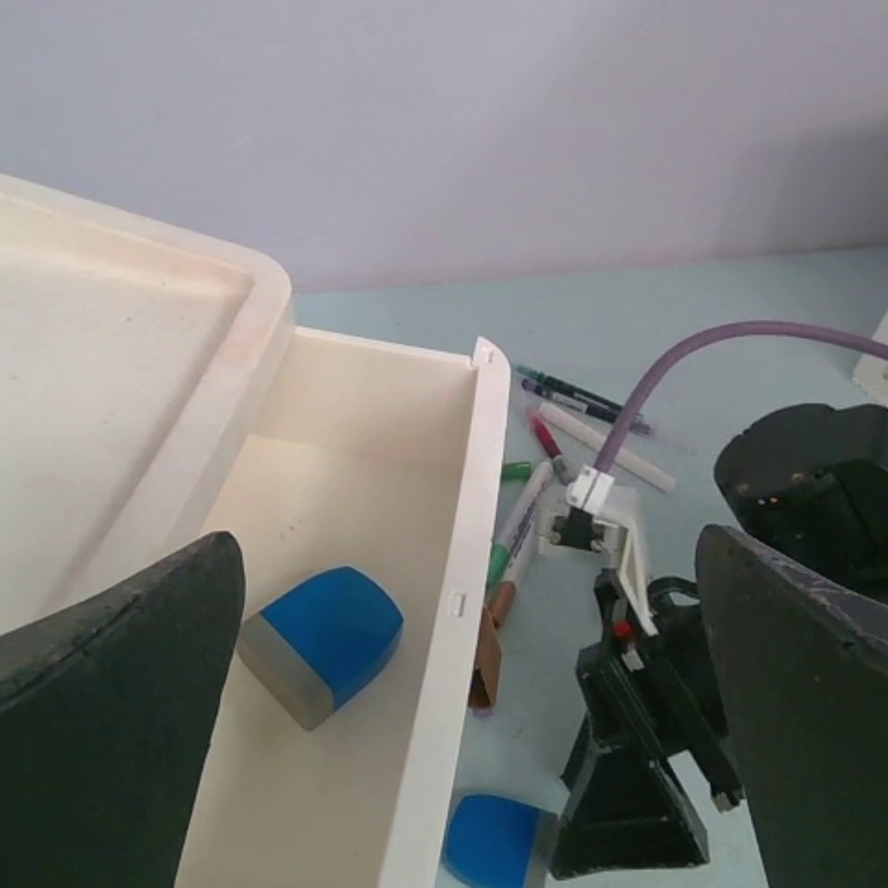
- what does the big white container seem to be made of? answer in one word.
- plastic
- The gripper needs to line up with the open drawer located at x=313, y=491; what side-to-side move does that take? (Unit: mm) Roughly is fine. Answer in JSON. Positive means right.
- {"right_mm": -69}
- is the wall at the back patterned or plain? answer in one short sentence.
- the wall is plain, with no pattern on it.
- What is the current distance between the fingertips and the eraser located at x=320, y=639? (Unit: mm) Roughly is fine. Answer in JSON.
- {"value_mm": 154}
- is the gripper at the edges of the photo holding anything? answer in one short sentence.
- no, its fingers are open with nothing between them.
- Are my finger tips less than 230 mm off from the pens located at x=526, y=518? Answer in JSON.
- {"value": false}
